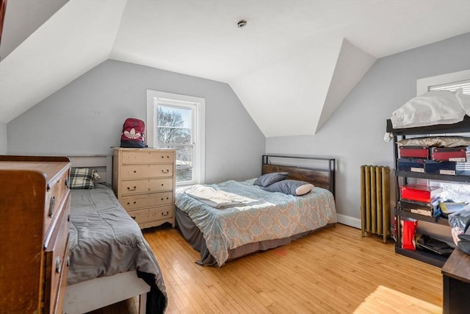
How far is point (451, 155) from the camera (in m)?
2.072
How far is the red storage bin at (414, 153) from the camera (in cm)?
230.3
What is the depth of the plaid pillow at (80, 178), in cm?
276.6
